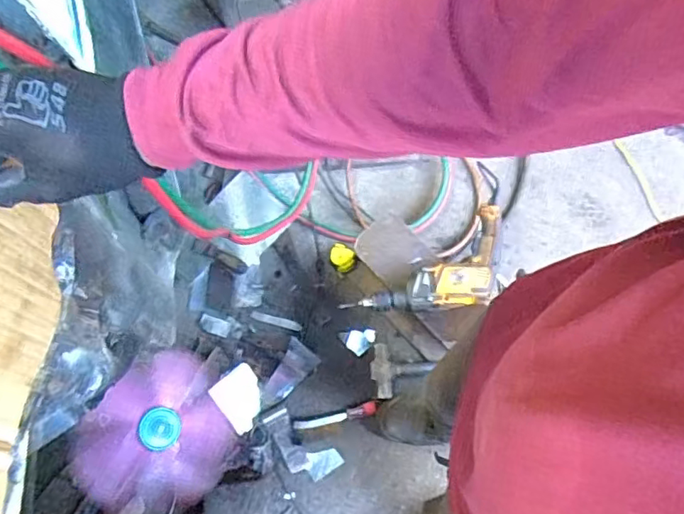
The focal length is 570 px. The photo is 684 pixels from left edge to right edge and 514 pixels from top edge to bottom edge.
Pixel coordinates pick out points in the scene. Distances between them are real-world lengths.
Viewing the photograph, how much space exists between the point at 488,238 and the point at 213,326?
27.79 inches

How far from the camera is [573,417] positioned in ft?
0.972

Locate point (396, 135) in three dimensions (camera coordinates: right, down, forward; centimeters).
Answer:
(3.5, -7.6, 35.7)

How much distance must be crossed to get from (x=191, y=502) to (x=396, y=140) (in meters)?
1.113

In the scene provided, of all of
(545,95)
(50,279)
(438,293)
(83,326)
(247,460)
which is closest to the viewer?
(545,95)

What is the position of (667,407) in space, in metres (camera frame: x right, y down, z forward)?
(0.142, 0.065, 0.247)

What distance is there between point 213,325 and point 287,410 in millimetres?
284

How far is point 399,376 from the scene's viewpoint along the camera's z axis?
1366mm

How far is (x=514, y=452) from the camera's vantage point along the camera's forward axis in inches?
13.71

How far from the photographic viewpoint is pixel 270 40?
1.118 ft

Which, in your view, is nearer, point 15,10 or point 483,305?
point 15,10

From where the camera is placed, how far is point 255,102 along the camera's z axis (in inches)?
13.78

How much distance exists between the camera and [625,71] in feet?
0.876

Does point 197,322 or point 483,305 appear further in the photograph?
point 197,322

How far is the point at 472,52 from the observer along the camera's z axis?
31.3 cm

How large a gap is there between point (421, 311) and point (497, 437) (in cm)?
79.2

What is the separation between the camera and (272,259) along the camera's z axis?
4.796 ft

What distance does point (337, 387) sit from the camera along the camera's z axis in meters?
1.364

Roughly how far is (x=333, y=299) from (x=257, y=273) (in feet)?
0.674

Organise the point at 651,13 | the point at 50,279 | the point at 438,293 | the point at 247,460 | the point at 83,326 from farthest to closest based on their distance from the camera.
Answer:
1. the point at 247,460
2. the point at 438,293
3. the point at 83,326
4. the point at 50,279
5. the point at 651,13

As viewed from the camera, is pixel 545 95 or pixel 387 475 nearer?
pixel 545 95

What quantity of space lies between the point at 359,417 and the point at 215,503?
37.3 centimetres

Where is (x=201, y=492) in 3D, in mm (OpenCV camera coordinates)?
(-301, 505, 1220)
